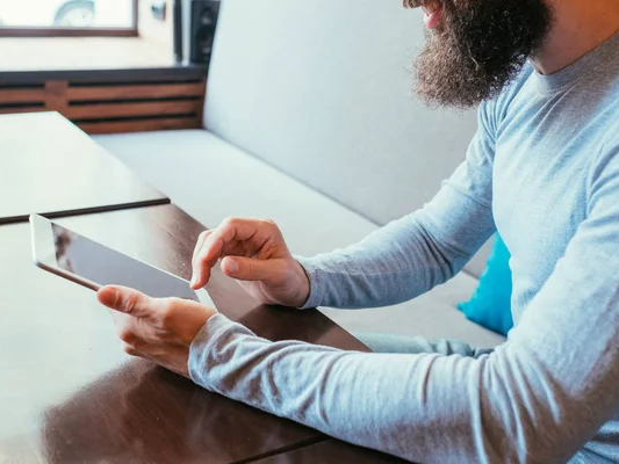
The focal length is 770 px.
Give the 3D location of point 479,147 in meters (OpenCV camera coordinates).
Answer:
(0.25, -0.13, 1.14)

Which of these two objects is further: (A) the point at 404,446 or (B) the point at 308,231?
(B) the point at 308,231

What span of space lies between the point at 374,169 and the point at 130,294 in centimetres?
143

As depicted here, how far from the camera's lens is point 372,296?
3.63ft

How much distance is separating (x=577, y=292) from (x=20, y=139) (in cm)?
123

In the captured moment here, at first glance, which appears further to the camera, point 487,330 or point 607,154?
point 487,330

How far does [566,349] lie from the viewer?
685mm

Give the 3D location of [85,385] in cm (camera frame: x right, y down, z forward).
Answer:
(-23, 16, 79)

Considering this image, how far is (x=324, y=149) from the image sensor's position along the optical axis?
2.38m

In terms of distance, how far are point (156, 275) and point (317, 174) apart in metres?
1.51

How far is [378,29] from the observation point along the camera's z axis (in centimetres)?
216

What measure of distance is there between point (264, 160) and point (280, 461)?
79.9 inches

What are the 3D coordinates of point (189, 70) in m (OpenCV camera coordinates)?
(-0.48, -0.66, 3.12)

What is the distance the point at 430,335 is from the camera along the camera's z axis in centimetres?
162

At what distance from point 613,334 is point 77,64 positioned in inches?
105

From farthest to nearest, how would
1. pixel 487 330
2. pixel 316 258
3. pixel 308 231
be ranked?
pixel 308 231 → pixel 487 330 → pixel 316 258

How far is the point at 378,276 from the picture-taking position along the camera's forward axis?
1.11m

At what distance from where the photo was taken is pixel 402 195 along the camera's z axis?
2081 millimetres

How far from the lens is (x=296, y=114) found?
2.50 metres

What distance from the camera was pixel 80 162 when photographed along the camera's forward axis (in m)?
1.47

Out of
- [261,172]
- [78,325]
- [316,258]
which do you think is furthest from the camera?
[261,172]

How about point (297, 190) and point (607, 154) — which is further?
point (297, 190)

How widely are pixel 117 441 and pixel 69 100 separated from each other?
243cm
